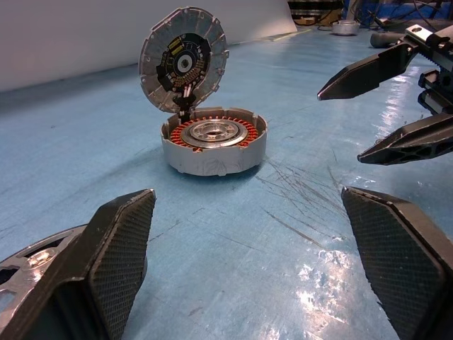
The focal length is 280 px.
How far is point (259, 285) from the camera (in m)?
0.144
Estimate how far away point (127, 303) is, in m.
0.078
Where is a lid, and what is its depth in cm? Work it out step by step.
Pixel: (185, 53)
Opposite edges: (144, 91), (222, 29)
Apparent size = √((222 - 144)² + (91 - 29)²) = 100 px
Actual size ≈ 8.8 cm
Depth = focal length × actual size / apparent size = 280 × 8.8 / 100 = 24.6 cm
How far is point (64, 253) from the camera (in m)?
0.064
